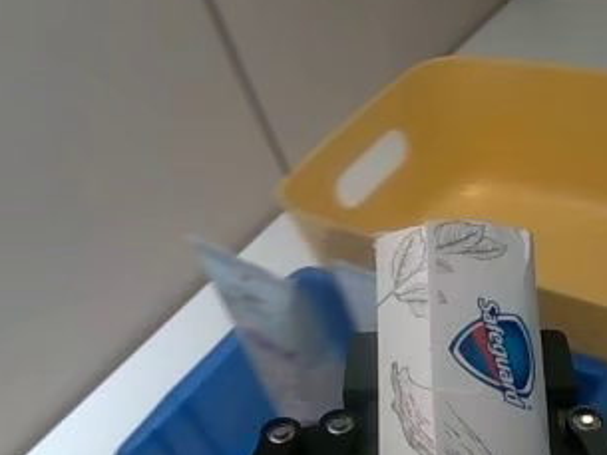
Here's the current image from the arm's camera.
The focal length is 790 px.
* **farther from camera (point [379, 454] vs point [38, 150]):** point [38, 150]
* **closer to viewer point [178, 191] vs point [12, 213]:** point [12, 213]
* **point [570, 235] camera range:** 23 inches
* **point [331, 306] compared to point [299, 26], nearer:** point [331, 306]
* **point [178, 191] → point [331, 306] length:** 8 inches
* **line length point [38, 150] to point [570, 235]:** 15 inches
